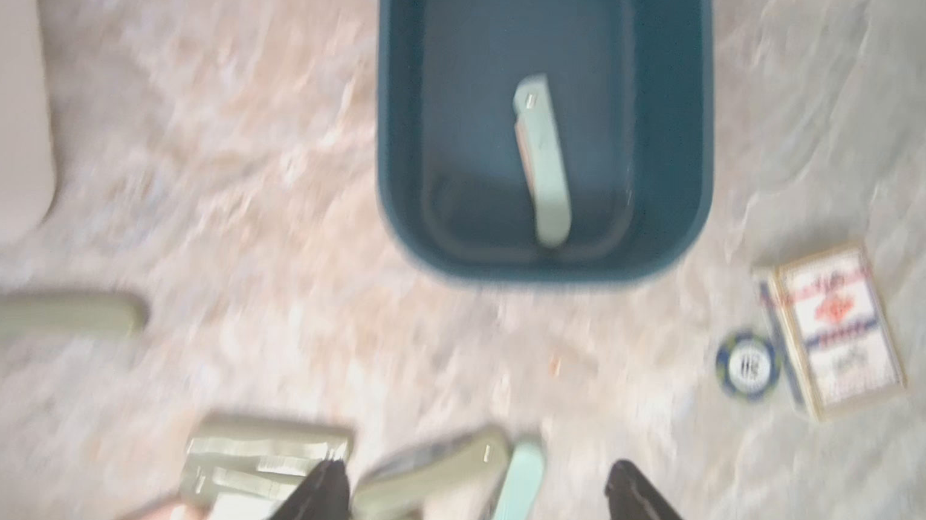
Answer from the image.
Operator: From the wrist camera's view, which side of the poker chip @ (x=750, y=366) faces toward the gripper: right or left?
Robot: left
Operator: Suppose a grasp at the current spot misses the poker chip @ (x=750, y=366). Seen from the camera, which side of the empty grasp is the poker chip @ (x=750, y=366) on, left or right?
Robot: right
